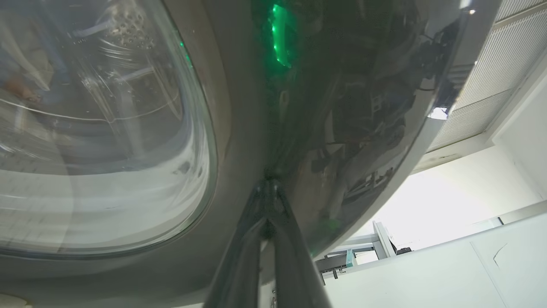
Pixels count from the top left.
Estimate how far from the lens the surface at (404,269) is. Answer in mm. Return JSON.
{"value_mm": 1122}
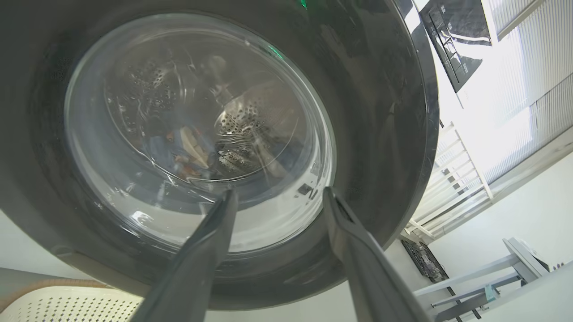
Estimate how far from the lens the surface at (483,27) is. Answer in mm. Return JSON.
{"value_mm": 261}
